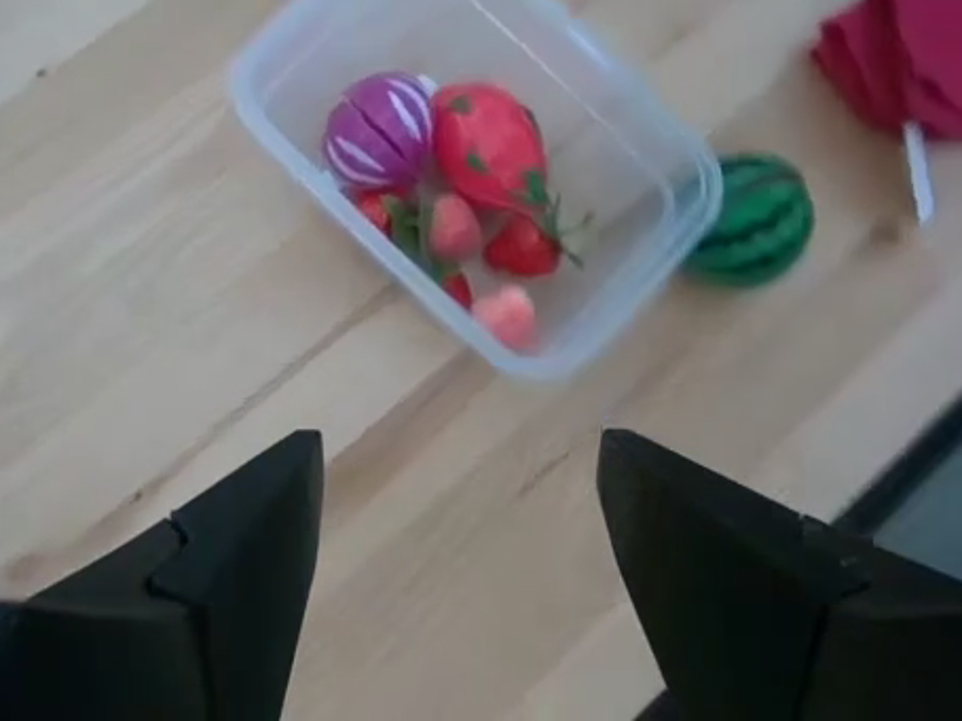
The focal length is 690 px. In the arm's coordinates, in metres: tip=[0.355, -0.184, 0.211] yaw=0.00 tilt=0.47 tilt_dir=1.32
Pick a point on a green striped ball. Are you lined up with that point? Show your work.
Green striped ball: pixel (753, 244)
Where the gripper would land: (371, 436)
Error right in the image ≈ 0.161 m
Error up in the image ≈ 0.082 m
Image right, in the arm's axes = (cos(yaw), sin(yaw)) = (cos(0.00), sin(0.00)) = (1.000, 0.000)
Image up, in the arm's axes = (-sin(yaw), cos(yaw)) = (0.000, 1.000)
Move = error right × image right + error up × image up = 0.161 × (1.000, 0.000) + 0.082 × (0.000, 1.000) = (0.161, 0.082) m
Target = tip + move = (0.355, -0.184) + (0.161, 0.082) = (0.516, -0.102) m
Distance to move = √(0.161² + 0.082²) = 0.181 m
Lined up (within 0.02 m)? 0.181 ≥ 0.02, so no
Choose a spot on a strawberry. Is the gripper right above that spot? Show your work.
Strawberry: pixel (453, 231)
Where the gripper would land: (371, 436)
Error right in the image ≈ 0.035 m
Error up in the image ≈ 0.092 m
Image right, in the arm's axes = (cos(yaw), sin(yaw)) = (cos(0.00), sin(0.00)) = (1.000, 0.000)
Image up, in the arm's axes = (-sin(yaw), cos(yaw)) = (0.000, 1.000)
Move = error right × image right + error up × image up = 0.035 × (1.000, 0.000) + 0.092 × (0.000, 1.000) = (0.035, 0.092) m
Target = tip + move = (0.355, -0.184) + (0.035, 0.092) = (0.390, -0.092) m
Distance to move = √(0.035² + 0.092²) = 0.098 m
Lined up (within 0.02 m)? 0.098 ≥ 0.02, so no
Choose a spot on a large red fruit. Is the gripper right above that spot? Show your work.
Large red fruit: pixel (487, 130)
Where the gripper would land: (371, 436)
Error right in the image ≈ 0.046 m
Error up in the image ≈ 0.131 m
Image right, in the arm's axes = (cos(yaw), sin(yaw)) = (cos(0.00), sin(0.00)) = (1.000, 0.000)
Image up, in the arm's axes = (-sin(yaw), cos(yaw)) = (0.000, 1.000)
Move = error right × image right + error up × image up = 0.046 × (1.000, 0.000) + 0.131 × (0.000, 1.000) = (0.046, 0.131) m
Target = tip + move = (0.355, -0.184) + (0.046, 0.131) = (0.401, -0.053) m
Distance to move = √(0.046² + 0.131²) = 0.139 m
Lined up (within 0.02 m)? 0.139 ≥ 0.02, so no
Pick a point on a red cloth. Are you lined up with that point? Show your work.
Red cloth: pixel (946, 56)
Where the gripper would land: (371, 436)
Error right in the image ≈ 0.281 m
Error up in the image ≈ 0.185 m
Image right, in the arm's axes = (cos(yaw), sin(yaw)) = (cos(0.00), sin(0.00)) = (1.000, 0.000)
Image up, in the arm's axes = (-sin(yaw), cos(yaw)) = (0.000, 1.000)
Move = error right × image right + error up × image up = 0.281 × (1.000, 0.000) + 0.185 × (0.000, 1.000) = (0.281, 0.185) m
Target = tip + move = (0.355, -0.184) + (0.281, 0.185) = (0.636, 0.001) m
Distance to move = √(0.281² + 0.185²) = 0.336 m
Lined up (within 0.02 m)? 0.336 ≥ 0.02, so no
